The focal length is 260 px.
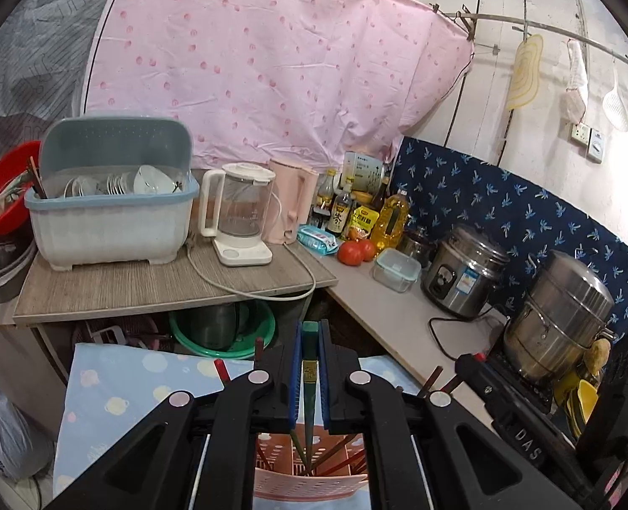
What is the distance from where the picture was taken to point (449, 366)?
1.746 ft

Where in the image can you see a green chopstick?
(309,378)

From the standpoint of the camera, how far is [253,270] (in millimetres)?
619

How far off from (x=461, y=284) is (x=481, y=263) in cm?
9.1

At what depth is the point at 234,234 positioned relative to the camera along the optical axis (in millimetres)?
630

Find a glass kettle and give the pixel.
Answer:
[241, 213]

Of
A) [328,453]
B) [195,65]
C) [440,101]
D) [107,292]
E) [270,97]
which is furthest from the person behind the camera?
[440,101]

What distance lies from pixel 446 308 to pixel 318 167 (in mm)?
704

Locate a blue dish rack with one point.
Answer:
[111, 213]

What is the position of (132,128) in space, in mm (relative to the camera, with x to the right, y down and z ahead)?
(-414, -293, 437)

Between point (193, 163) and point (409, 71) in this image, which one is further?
point (409, 71)

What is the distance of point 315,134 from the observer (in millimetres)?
868

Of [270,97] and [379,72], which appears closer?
[270,97]

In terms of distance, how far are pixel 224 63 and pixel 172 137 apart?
274 mm

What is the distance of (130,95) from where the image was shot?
450mm

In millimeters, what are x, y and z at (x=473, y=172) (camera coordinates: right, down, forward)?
(648, -335, 870)

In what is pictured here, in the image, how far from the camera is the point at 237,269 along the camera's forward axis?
23.68 inches

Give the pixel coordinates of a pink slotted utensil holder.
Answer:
(309, 483)

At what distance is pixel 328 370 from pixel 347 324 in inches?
29.17

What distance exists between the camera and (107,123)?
38.0cm

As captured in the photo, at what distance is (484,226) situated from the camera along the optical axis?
34.29 inches
